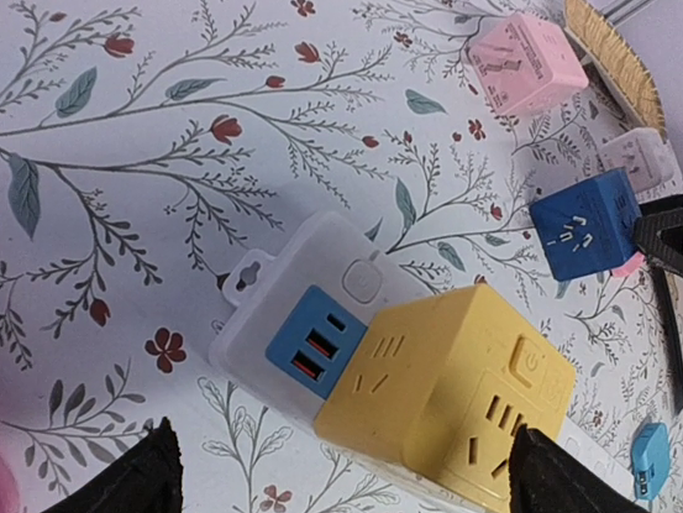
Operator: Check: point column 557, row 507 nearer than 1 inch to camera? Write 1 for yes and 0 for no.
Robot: 0
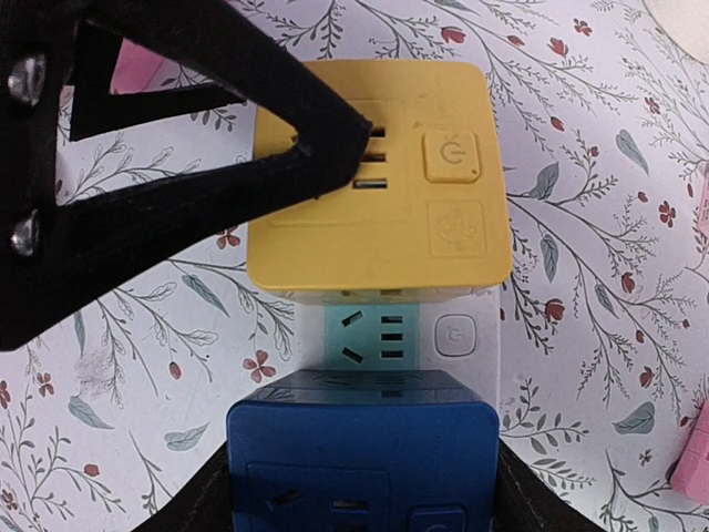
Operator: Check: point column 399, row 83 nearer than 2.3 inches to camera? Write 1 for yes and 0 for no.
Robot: 0
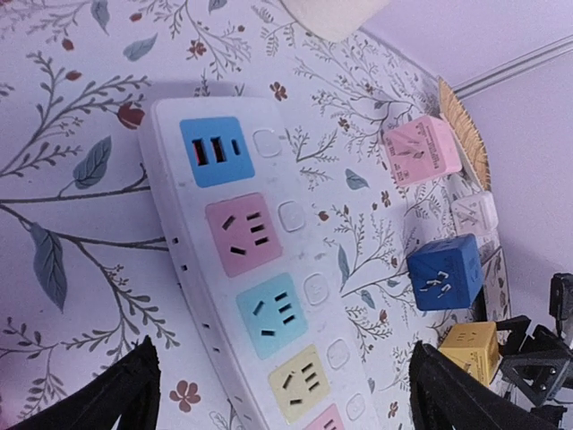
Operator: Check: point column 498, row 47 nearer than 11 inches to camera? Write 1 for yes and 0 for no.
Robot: 0
